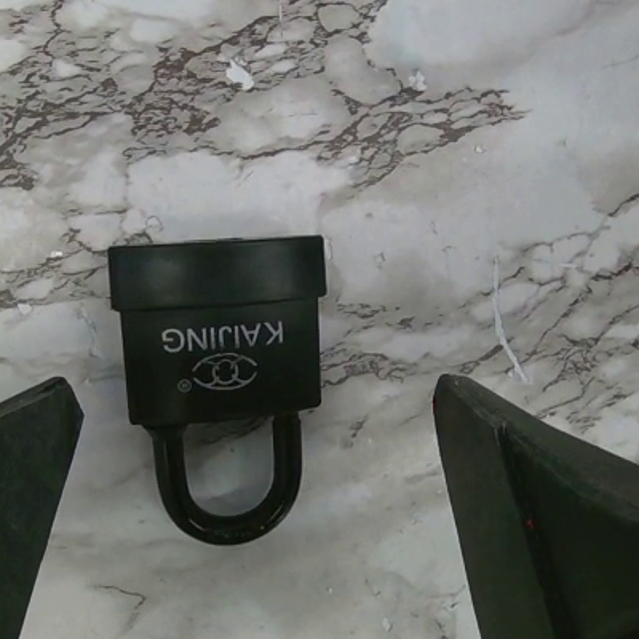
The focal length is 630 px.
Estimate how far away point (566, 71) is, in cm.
20.3
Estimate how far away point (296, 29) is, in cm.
18.6
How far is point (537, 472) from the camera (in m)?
0.09
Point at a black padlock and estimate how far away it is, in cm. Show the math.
Position in the image: (221, 312)
Endpoints: (128, 398), (320, 386)
Apparent size = sqrt((320 - 128)**2 + (398 - 386)**2) = 192 px
Physical size ~ 5.1 cm
Depth = focal length * physical size / apparent size = 630 * 5.1 / 192 = 16.7 cm
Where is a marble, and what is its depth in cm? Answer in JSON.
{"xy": [537, 115], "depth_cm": 20.2}
